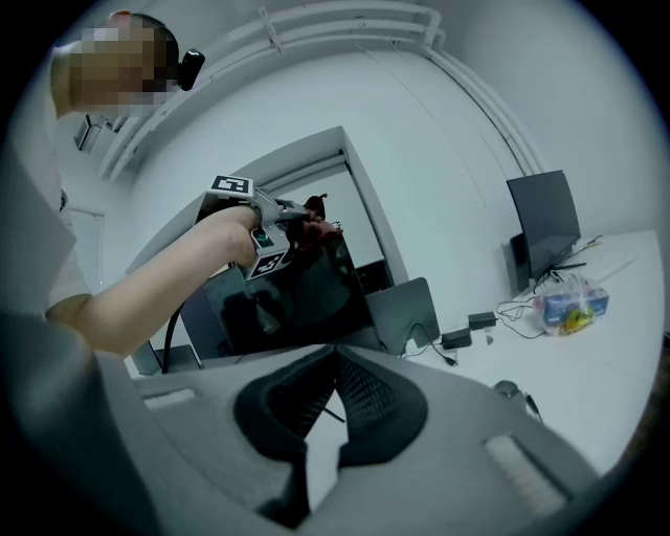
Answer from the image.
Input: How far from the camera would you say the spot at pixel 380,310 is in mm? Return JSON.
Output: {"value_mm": 492}
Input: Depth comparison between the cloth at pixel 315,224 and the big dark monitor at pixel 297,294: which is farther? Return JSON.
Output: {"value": "big dark monitor"}
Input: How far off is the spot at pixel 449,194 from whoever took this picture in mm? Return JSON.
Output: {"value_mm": 580}
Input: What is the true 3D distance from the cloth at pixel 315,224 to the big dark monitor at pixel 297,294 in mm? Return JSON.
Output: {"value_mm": 164}
